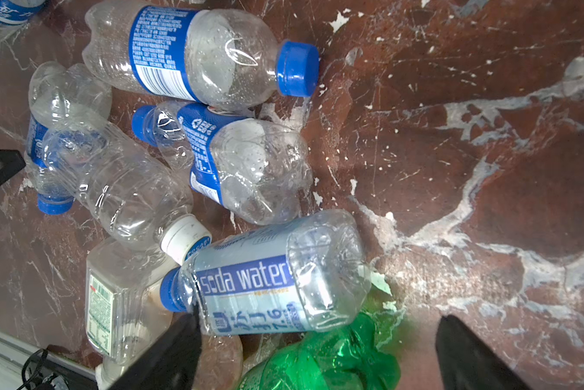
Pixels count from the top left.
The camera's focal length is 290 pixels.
Question: To line the blue-labelled bottle seen at <214, 58> up horizontally with the green bottle seen at <329, 376> in the image, which way should it slide, left or right?
Answer: right

Question: To push the blue-labelled bottle seen at <214, 58> away from the green bottle seen at <329, 376>, should I put my hand on the right or left side of the blue-labelled bottle seen at <214, 58>, as seen from the camera?
Answer: right

